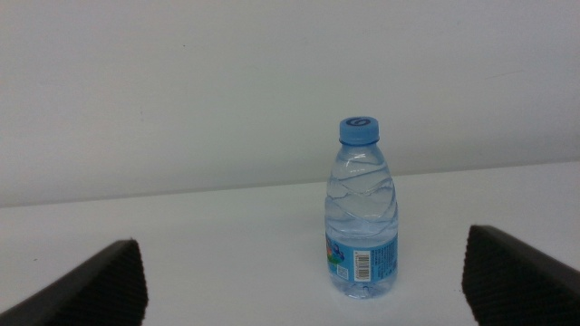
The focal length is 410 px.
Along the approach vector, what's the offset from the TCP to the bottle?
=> The approach-axis offset between the TCP and the bottle is 198 millimeters.
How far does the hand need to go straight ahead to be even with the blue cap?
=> The forward distance from the fingertips along the gripper's axis to the blue cap is 200 millimeters.
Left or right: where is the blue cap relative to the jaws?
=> The blue cap is positioned to the gripper's right.
